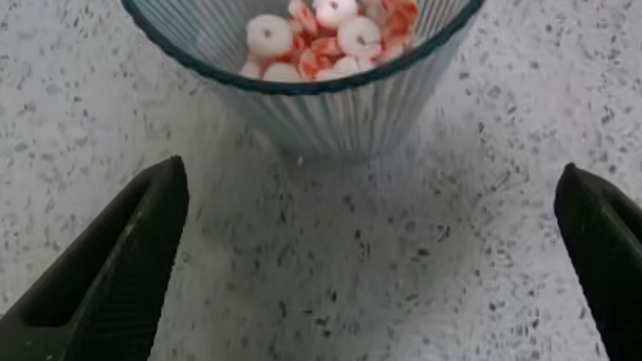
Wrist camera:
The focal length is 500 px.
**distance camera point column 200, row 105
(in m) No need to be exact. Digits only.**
0.21

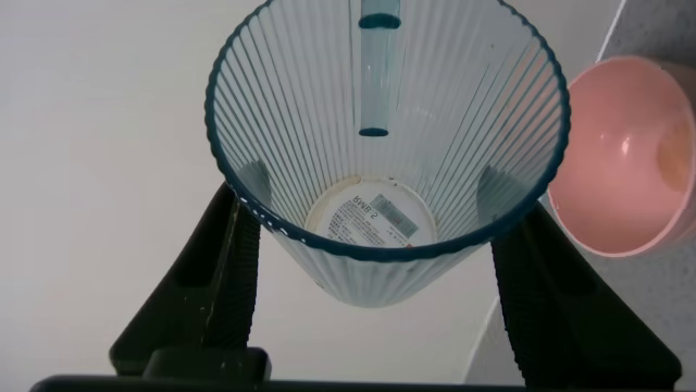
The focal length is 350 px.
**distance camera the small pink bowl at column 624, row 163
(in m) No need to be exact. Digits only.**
0.31

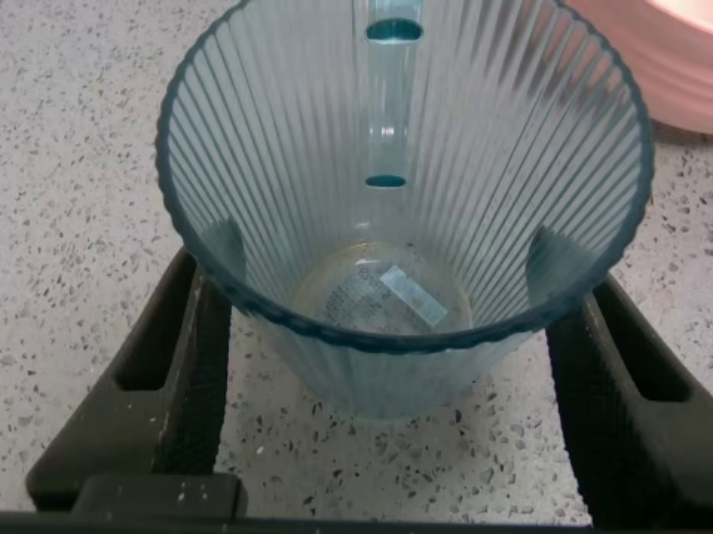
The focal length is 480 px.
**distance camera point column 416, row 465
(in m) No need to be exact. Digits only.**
0.17

